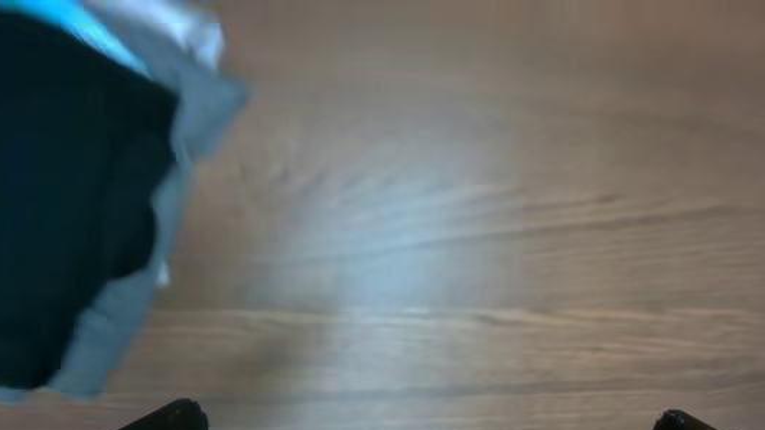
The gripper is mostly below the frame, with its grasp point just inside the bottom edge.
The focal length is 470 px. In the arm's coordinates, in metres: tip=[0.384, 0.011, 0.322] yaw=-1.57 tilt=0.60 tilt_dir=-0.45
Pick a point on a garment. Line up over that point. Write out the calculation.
Garment: pixel (55, 188)
Going straight down, the gripper lands at: (321, 327)
Error right in the image ≈ -0.151 m
Error up in the image ≈ 0.083 m
Image right, in the arm's axes = (cos(yaw), sin(yaw)) = (cos(-1.57), sin(-1.57)) = (0.001, -1.000)
Image up, in the arm's axes = (-sin(yaw), cos(yaw)) = (1.000, 0.001)
Move = error right · image right + error up · image up = -0.151 · (0.001, -1.000) + 0.083 · (1.000, 0.001) = (0.083, 0.151) m
Goal = tip + move = (0.384, 0.011) + (0.083, 0.151) = (0.467, 0.162) m
Length of the move = √(0.083² + 0.151²) = 0.172 m
Lined up to begin with (within 0.02 m)? 0.172 ≥ 0.02, so no
